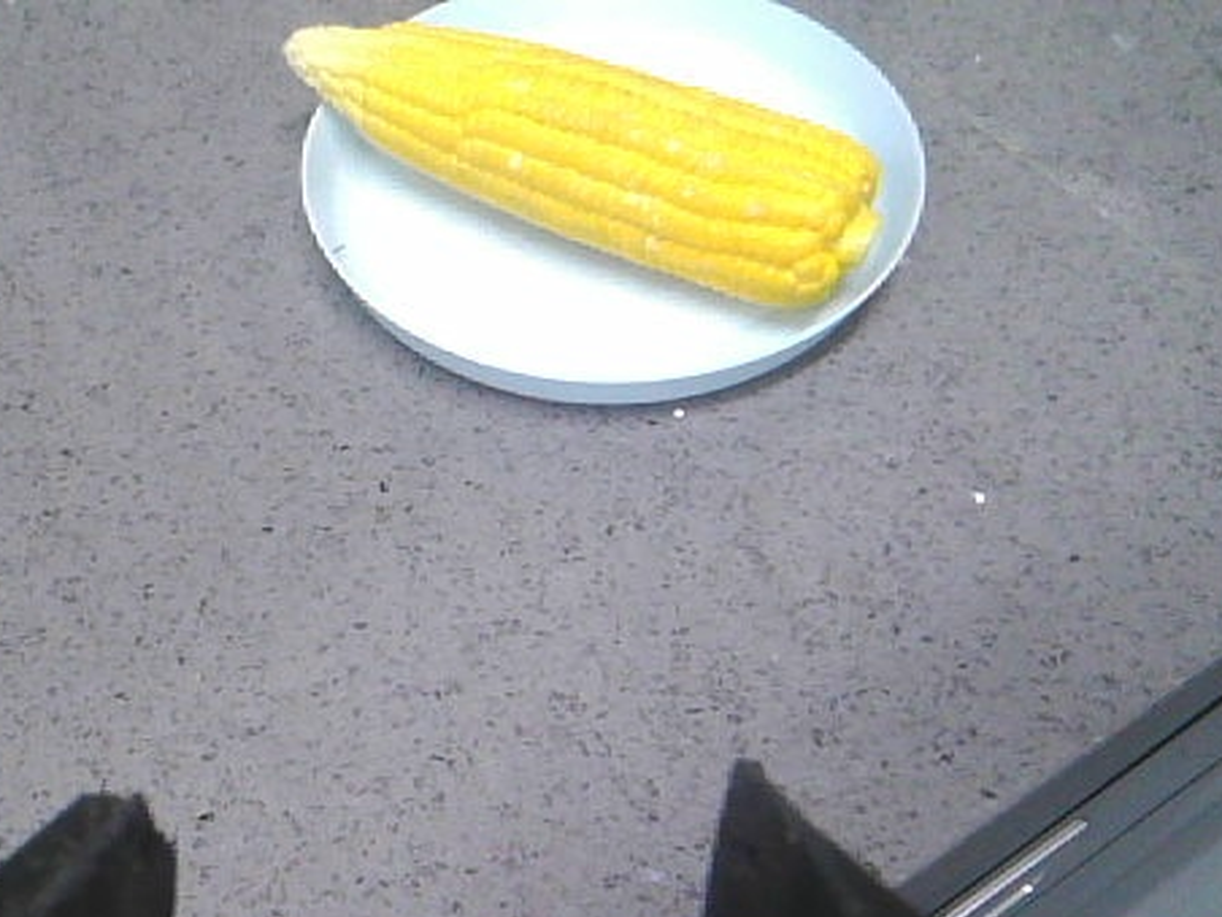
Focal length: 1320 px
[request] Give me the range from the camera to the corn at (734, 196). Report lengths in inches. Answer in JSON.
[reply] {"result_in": 13.9}
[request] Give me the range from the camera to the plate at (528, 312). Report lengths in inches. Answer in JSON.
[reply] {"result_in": 15.1}
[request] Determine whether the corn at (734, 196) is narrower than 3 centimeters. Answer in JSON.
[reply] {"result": false}
